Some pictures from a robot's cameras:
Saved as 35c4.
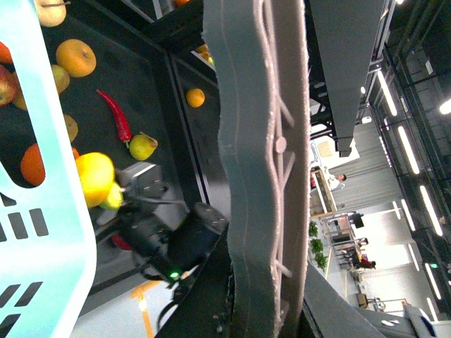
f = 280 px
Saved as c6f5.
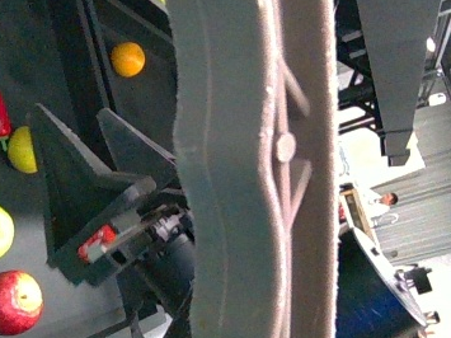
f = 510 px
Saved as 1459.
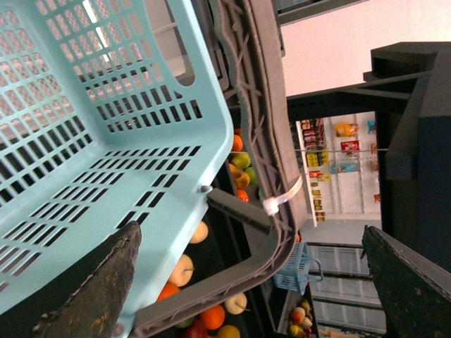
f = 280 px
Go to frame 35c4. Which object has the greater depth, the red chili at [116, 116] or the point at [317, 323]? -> The red chili at [116, 116].
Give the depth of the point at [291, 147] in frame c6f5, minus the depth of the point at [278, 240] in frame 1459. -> -10.0 cm.
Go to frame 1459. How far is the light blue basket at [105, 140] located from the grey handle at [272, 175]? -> 32.3 cm.
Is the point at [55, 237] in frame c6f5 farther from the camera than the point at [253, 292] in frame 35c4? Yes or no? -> Yes.
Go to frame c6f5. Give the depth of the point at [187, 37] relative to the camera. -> 6.7 cm.
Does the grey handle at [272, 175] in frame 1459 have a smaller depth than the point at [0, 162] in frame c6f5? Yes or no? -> Yes.
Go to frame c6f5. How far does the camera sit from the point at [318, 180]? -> 6.8 cm.
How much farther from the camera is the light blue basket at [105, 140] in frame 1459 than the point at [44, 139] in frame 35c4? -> 19.1 cm.
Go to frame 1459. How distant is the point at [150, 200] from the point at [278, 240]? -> 14.8 cm.
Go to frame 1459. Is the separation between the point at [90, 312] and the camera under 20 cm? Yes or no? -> Yes.
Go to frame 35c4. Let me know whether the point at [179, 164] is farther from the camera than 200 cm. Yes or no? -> No.
